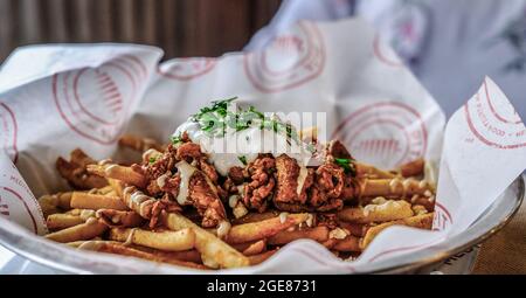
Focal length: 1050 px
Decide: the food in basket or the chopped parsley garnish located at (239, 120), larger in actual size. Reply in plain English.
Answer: I'd go with the food in basket.
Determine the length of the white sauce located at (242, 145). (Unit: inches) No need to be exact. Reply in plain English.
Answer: Around 3 inches, longest side.
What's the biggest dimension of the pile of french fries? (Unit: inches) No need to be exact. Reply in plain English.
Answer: It comes to about 8 inches.
